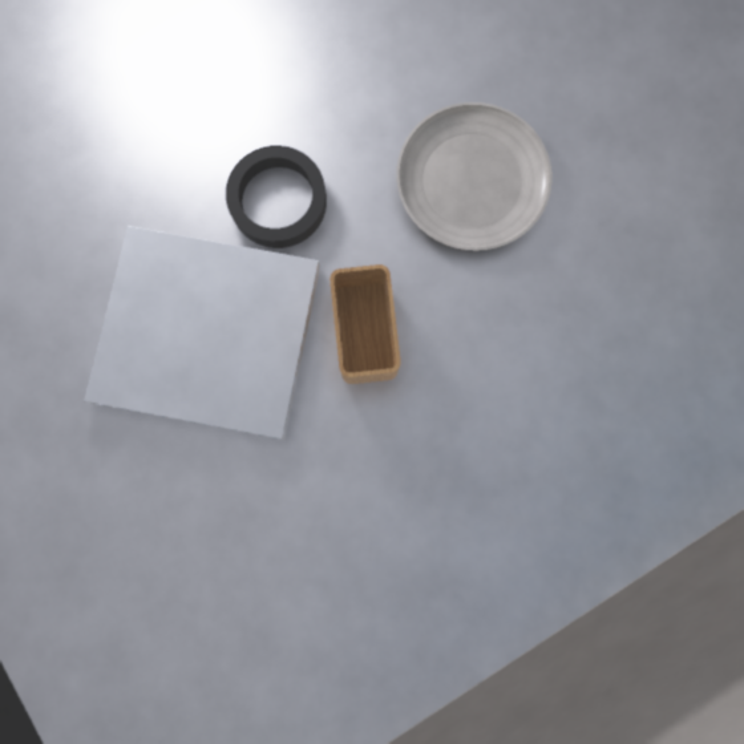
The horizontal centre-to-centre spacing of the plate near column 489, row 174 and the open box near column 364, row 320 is 7.8 inches.
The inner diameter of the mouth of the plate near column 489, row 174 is 6.2 inches.
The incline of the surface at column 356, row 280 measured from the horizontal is 88°.
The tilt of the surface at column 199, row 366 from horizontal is 0°.
